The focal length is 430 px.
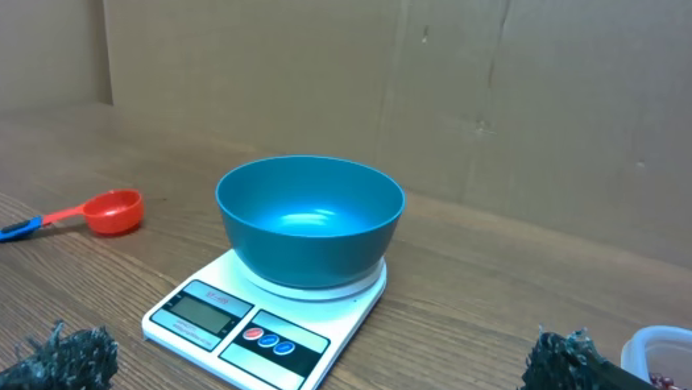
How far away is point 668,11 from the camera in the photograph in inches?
18.42

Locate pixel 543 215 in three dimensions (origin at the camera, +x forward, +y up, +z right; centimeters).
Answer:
(59.2, -2.8, 26.7)

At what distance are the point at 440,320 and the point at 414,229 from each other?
0.17 metres

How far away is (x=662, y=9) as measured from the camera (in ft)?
1.54

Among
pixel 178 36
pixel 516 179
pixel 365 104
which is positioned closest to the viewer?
pixel 516 179

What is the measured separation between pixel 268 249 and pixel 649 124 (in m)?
0.46

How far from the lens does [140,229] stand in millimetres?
485

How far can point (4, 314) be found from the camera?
13.48 inches

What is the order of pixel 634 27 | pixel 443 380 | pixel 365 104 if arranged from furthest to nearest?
pixel 365 104 → pixel 634 27 → pixel 443 380

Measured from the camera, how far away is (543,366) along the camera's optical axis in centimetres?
9.6

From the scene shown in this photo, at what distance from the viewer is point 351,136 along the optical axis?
0.69 metres

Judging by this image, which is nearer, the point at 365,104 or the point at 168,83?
the point at 365,104

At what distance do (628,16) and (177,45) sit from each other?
718 mm

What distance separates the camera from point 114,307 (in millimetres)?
364

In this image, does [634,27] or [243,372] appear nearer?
[243,372]

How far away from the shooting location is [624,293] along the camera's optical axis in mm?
466

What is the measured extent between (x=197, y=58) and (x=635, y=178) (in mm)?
723

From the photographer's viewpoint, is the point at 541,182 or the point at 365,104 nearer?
the point at 541,182

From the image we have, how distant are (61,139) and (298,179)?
0.55 metres

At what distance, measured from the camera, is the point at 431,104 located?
2.022 ft

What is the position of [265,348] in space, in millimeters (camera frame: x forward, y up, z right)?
(316, -115, -60)

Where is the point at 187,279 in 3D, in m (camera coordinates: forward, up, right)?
(0.376, -0.076, -0.142)

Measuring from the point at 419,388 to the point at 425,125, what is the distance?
0.40m
